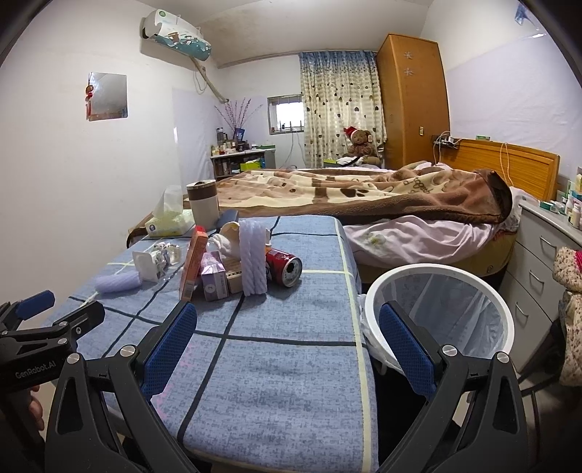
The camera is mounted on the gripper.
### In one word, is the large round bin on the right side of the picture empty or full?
Empty

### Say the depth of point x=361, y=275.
around 70.9 cm

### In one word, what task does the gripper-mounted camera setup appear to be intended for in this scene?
Tidying

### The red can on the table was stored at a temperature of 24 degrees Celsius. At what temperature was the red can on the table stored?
The red can was stored at 24 degrees Celsius.

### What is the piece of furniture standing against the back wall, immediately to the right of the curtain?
It is a tall wooden cabinet.

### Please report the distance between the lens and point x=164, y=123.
around 164.8 cm

